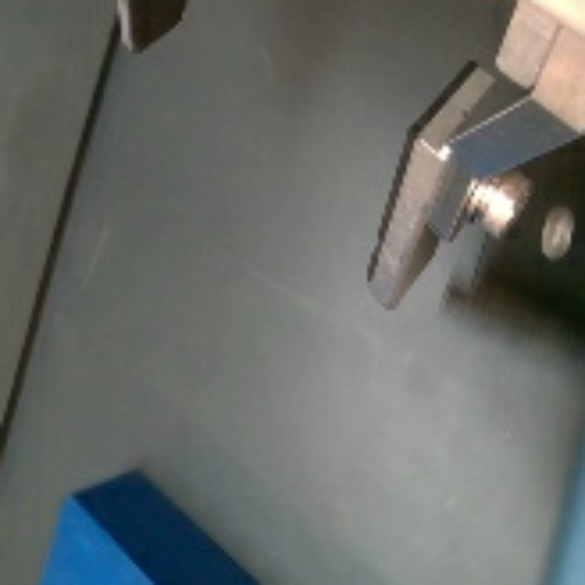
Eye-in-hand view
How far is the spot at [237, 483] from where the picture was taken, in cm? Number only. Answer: 26.6
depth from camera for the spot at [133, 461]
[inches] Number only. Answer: 11.3
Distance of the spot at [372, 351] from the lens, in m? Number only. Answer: 0.246
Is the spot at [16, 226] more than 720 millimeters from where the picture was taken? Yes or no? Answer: No.
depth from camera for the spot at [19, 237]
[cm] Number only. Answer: 29.4
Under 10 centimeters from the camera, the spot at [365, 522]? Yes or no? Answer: No.
